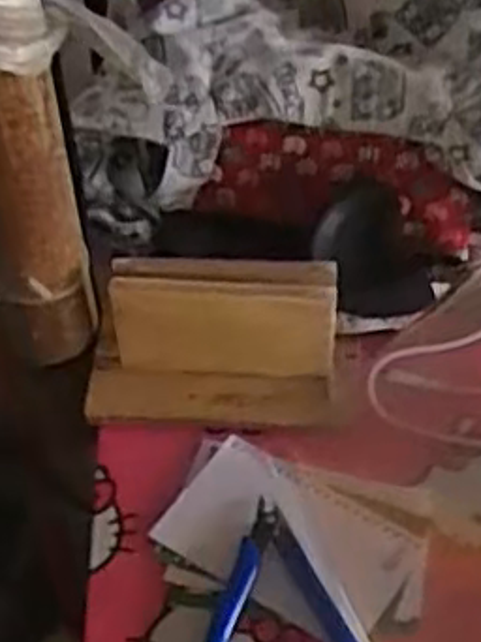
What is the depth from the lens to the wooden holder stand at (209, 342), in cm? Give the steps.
Edge pixels: (95, 350), (336, 348)
True size across the line of sight ≈ 14.0 cm
Size in pixels = √((336 - 95)² + (350 - 348)²) = 241 px
Focal length ≈ 1060 px
Distance from the camera = focal length · true size / size in pixels = 1060 · 14.0 / 241 = 61.6 cm
